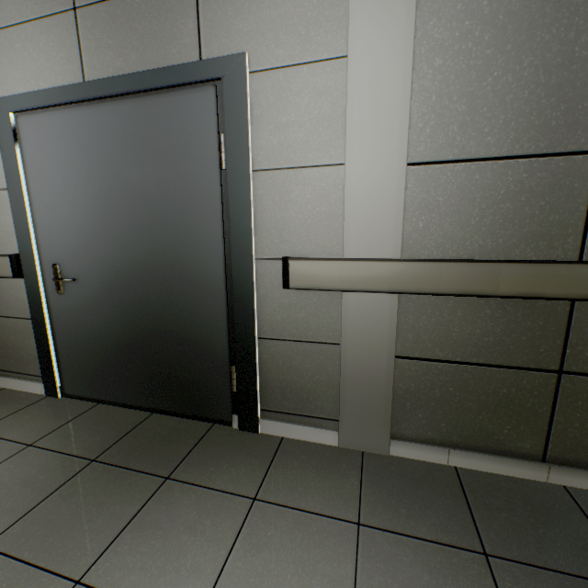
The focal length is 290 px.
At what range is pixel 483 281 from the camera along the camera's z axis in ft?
4.59

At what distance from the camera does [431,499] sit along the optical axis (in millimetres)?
1433

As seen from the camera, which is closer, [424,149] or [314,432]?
[424,149]

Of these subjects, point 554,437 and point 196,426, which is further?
point 196,426

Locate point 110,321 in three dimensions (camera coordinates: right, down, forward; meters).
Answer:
(-1.30, 0.19, 2.09)

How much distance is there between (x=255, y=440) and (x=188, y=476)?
430 mm

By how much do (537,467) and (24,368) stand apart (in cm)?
365

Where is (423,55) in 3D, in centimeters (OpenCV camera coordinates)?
(59, -109, 134)

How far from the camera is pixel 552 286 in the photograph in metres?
1.33

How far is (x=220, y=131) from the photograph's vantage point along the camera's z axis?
5.39 feet

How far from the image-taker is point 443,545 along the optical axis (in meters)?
1.22

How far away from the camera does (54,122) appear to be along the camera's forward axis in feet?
6.25

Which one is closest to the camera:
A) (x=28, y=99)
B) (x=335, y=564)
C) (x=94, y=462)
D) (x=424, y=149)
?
(x=335, y=564)

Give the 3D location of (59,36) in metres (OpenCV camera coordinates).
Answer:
(-1.44, -1.58, 1.80)

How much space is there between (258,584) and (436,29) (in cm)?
239

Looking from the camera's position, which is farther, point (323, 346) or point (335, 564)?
point (323, 346)

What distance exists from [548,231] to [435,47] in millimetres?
981

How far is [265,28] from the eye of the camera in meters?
1.49

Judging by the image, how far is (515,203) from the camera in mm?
1356

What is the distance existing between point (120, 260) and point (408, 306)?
184 cm

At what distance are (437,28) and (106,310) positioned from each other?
249 cm

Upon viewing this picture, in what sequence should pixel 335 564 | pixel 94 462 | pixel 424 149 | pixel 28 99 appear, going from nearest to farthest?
pixel 335 564 < pixel 424 149 < pixel 94 462 < pixel 28 99

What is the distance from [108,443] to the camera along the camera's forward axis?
1.84 metres
